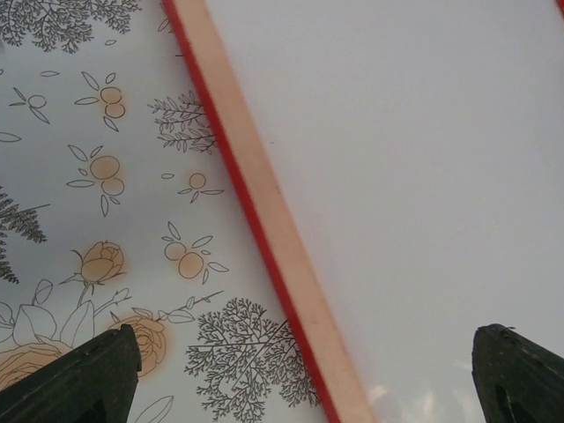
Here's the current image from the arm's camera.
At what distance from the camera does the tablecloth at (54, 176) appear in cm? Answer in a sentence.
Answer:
Relative to the camera, the tablecloth at (54, 176) sits at a depth of 17.4 cm.
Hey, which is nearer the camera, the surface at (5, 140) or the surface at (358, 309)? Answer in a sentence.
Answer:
Of the surface at (5, 140) and the surface at (358, 309), the lower depth value goes to the surface at (5, 140).
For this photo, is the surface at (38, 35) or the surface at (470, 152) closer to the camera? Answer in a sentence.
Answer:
Of the surface at (470, 152) and the surface at (38, 35), the one nearer the lens is the surface at (38, 35).
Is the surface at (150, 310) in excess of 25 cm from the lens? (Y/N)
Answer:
N.
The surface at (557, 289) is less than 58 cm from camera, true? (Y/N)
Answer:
Y.
